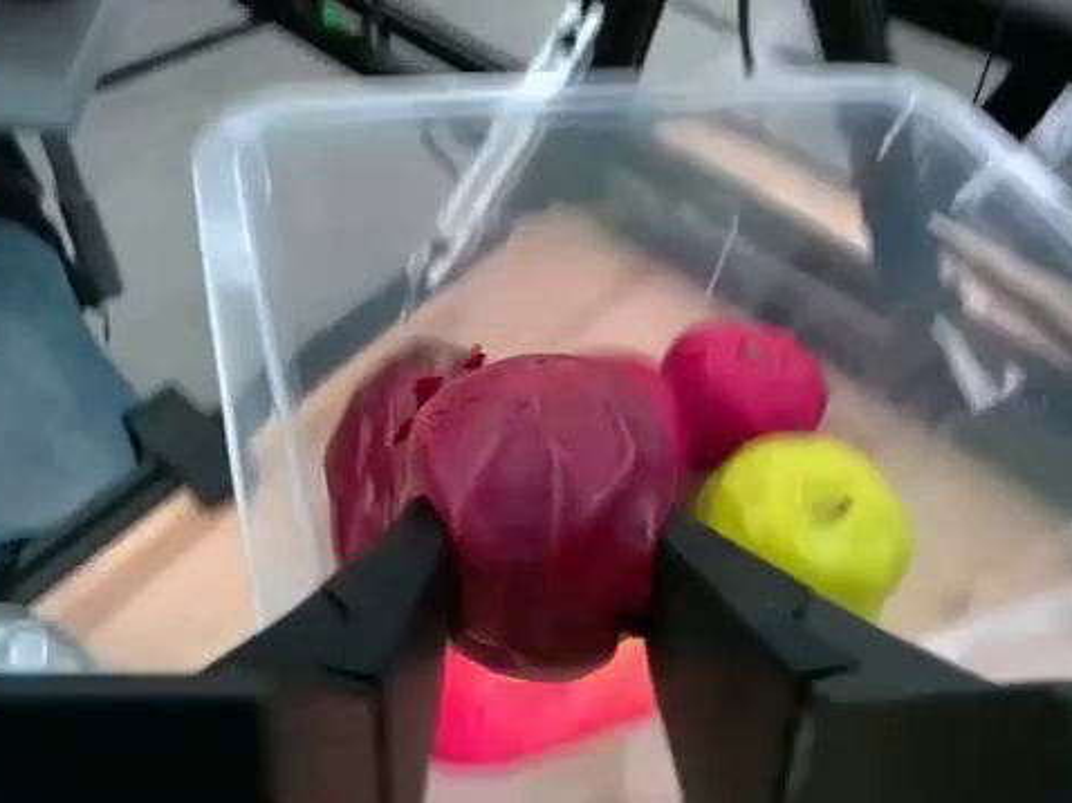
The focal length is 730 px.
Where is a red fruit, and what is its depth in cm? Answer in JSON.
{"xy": [548, 469], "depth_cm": 9.4}
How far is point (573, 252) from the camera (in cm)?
41.2
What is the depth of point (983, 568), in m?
0.321
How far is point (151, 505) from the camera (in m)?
0.285
